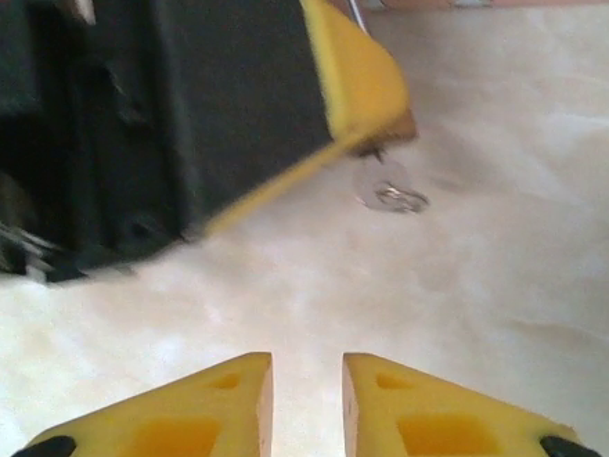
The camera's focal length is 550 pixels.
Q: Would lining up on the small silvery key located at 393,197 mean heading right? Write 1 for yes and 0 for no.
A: 1
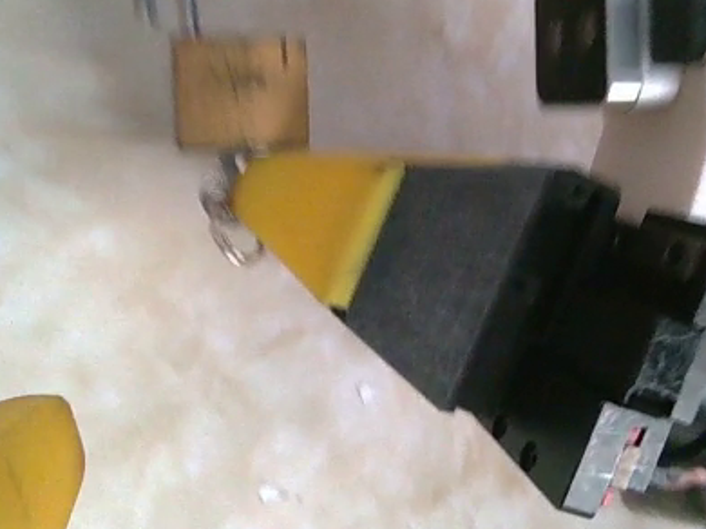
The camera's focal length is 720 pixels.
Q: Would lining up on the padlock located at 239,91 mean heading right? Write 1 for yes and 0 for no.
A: 0
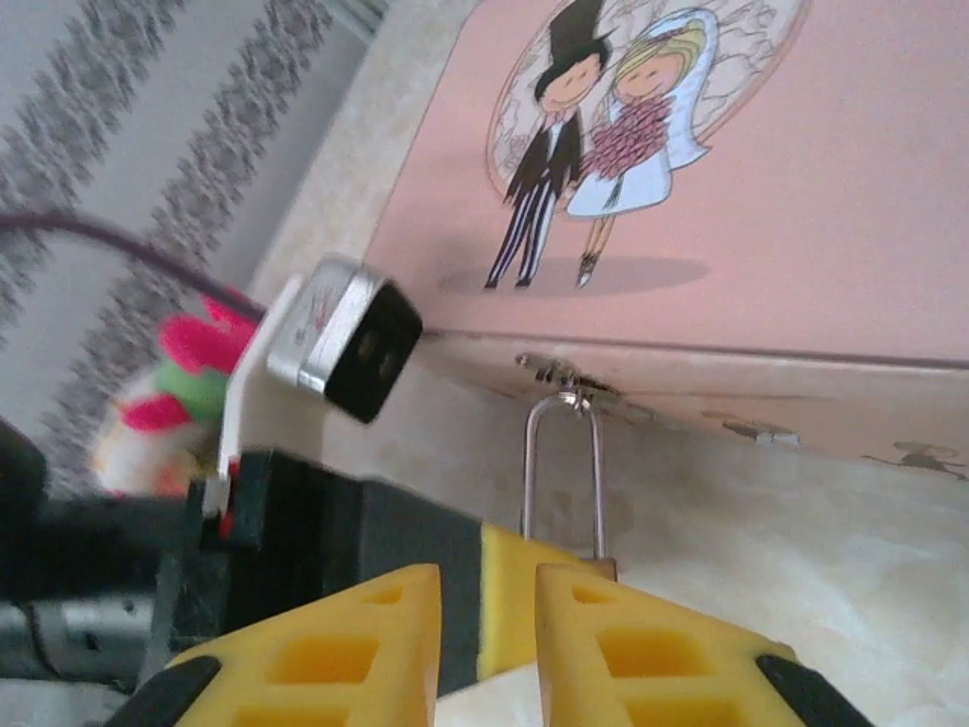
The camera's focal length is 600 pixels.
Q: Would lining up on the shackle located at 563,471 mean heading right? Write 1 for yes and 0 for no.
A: 1
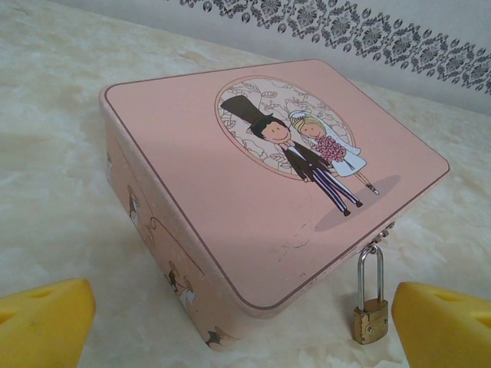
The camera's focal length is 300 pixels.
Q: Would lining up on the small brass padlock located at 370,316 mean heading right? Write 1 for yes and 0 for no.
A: 1
